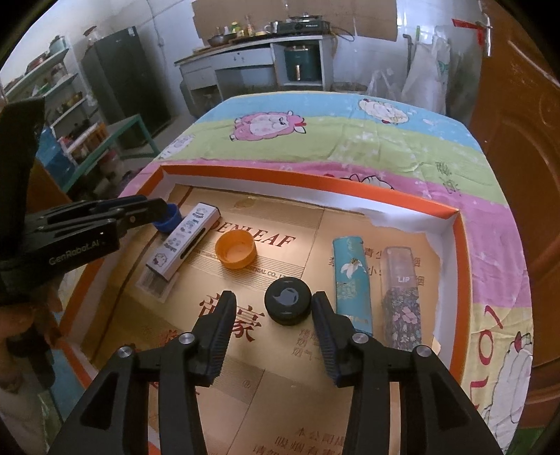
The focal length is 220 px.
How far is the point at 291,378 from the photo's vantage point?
10.6 centimetres

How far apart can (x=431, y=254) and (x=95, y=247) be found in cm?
22.0

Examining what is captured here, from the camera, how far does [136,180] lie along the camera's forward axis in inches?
10.79

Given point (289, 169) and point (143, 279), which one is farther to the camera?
point (289, 169)

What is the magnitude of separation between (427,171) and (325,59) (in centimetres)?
139.9

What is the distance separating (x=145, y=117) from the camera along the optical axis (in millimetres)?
1908

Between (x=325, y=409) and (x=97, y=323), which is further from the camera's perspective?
(x=97, y=323)

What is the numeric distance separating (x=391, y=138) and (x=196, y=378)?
12.28 inches

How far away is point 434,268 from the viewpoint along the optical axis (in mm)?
129

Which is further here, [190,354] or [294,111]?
[294,111]

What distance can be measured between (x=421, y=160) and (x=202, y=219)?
0.252 m

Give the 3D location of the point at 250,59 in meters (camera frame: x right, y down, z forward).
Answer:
(-0.195, -1.173, 1.174)

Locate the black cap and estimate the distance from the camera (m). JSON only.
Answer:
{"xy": [288, 300], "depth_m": 0.124}

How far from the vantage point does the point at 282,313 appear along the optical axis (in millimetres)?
120

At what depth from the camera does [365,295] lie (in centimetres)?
11.8

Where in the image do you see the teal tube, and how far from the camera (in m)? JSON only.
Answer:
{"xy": [351, 282], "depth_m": 0.126}

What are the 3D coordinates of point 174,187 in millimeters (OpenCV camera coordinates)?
(-127, -50, 238)

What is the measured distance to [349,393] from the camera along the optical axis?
3.72 inches

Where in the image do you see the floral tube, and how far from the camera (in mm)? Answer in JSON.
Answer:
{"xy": [401, 298], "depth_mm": 108}

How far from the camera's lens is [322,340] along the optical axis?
3.51 inches
